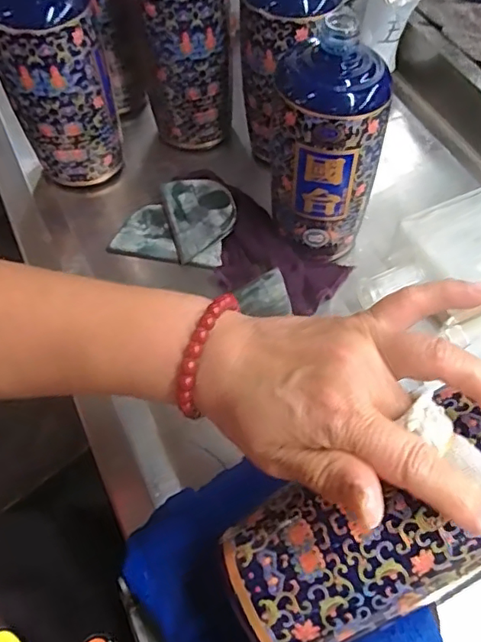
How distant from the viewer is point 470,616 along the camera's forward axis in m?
0.359

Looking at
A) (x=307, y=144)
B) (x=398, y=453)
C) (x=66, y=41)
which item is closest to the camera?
(x=398, y=453)

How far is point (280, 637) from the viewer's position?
0.246 metres

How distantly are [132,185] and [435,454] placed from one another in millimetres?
436

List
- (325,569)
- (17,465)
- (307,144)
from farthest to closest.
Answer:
(17,465)
(307,144)
(325,569)

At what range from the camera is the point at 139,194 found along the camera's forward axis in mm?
567

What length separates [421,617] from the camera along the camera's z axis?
28.8 centimetres

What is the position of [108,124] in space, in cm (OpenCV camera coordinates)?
(-11.2, -16.9, 50.3)

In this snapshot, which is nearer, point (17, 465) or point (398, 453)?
point (398, 453)

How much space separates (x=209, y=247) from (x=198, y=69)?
155 mm

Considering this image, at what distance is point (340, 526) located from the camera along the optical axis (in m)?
0.248

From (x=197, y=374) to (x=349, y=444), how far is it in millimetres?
80

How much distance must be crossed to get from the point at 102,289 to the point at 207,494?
0.136 meters

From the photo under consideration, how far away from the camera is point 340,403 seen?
22.3 cm

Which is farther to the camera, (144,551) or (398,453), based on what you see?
(144,551)

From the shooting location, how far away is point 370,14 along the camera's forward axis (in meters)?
0.629

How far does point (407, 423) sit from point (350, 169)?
0.753 ft

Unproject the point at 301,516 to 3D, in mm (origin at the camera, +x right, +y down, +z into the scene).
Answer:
(29, 91, 258)

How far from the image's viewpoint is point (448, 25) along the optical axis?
0.635 metres

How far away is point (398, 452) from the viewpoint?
214 mm

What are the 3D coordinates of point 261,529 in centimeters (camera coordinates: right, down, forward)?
(1.1, 9.9, 26.5)

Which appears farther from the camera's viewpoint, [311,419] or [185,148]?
[185,148]

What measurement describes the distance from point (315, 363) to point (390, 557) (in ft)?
0.305
